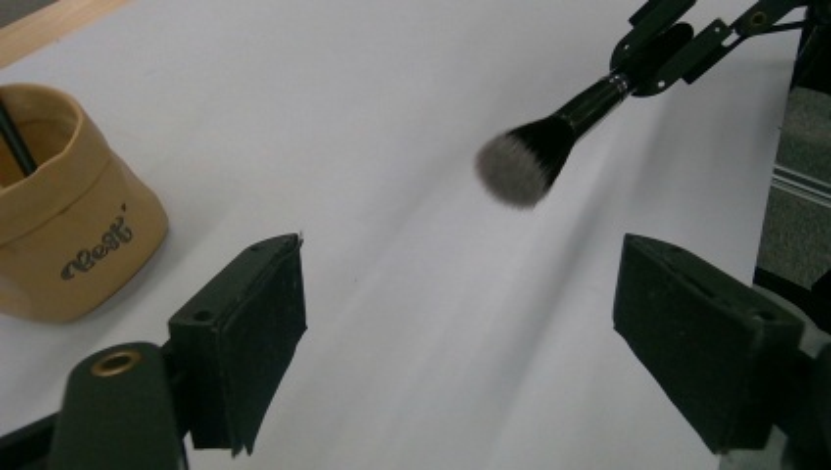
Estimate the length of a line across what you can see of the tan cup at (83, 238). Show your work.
Physical span ~ 9.5 cm
Edges: (83, 110), (83, 314)
Span in pixels = 314 - 110 = 204 px
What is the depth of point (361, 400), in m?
0.190
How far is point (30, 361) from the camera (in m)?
0.196
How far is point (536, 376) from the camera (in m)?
0.198
